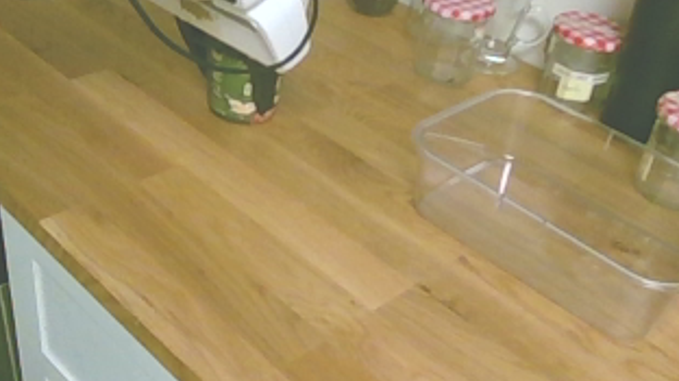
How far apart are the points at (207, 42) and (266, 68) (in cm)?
8.7
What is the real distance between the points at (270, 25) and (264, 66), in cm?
9.5
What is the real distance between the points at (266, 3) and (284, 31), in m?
0.029
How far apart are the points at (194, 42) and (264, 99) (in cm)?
9.1
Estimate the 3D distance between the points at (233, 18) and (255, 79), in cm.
8.1
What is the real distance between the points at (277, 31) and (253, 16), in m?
0.025
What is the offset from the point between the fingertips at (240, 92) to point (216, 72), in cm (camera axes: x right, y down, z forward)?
-2.5, -2.2, 0.8
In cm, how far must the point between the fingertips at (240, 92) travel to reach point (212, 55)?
4.7
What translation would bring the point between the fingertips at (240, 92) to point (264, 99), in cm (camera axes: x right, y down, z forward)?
2.6, 1.3, -4.2
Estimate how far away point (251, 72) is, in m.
0.811
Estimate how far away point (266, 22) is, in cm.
70.3
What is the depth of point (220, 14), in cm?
75.6
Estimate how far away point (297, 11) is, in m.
0.721
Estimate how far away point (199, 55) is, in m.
0.866
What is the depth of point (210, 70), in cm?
88.3
